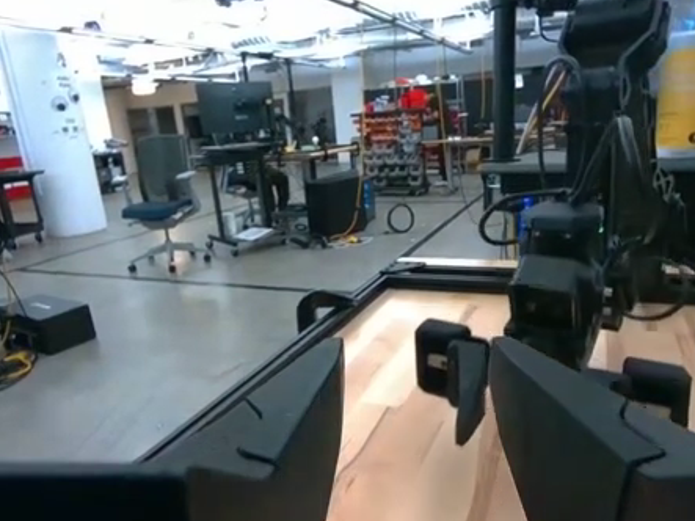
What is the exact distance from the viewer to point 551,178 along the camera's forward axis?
3.229 ft

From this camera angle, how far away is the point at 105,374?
8.457ft

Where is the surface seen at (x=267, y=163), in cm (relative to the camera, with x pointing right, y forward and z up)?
(-70.7, 459.2, 86.0)

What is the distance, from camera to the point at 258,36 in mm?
5412

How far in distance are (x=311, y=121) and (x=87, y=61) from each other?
2.429 metres

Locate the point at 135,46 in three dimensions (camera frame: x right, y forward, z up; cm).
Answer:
(-223.0, 548.7, 226.2)

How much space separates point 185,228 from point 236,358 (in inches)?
114.60

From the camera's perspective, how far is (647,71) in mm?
440

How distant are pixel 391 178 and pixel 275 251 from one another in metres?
1.654

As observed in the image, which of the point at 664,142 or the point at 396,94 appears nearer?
the point at 664,142

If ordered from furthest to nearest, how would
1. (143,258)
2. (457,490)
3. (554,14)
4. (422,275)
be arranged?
(143,258)
(554,14)
(422,275)
(457,490)

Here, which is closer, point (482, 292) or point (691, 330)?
point (691, 330)

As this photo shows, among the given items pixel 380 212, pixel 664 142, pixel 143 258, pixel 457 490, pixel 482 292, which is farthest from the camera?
pixel 380 212

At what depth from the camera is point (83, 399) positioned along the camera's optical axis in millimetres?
2347

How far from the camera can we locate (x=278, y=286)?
12.117 feet

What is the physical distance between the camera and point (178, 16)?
5364mm

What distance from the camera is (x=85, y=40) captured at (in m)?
5.436

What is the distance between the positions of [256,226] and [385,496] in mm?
4749

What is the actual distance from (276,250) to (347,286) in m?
1.314

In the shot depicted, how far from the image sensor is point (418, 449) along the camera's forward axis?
0.404 m

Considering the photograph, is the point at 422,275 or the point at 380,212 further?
the point at 380,212

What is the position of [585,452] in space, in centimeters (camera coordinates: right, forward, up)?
(3.2, 6.6, -2.6)

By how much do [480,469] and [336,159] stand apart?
525.4 cm
